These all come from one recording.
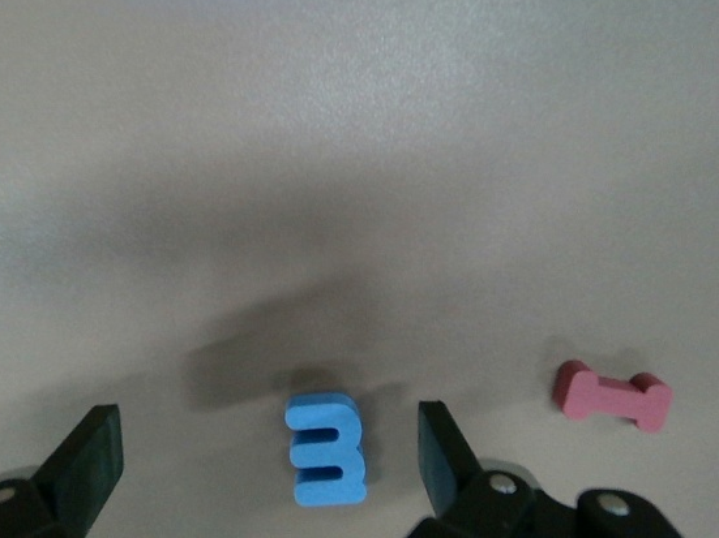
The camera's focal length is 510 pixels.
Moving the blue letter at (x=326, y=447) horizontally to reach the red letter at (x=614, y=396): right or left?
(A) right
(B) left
A
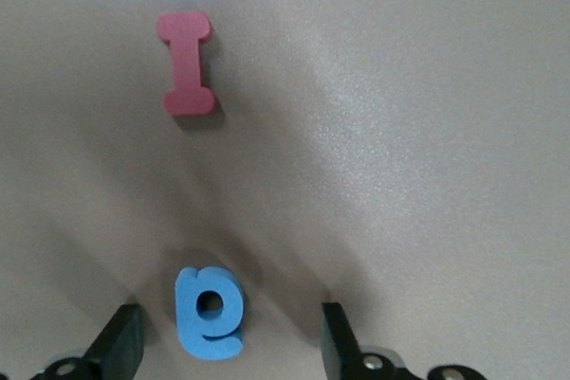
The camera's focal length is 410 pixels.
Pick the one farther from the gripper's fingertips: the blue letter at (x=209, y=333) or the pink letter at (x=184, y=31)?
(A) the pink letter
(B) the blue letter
A
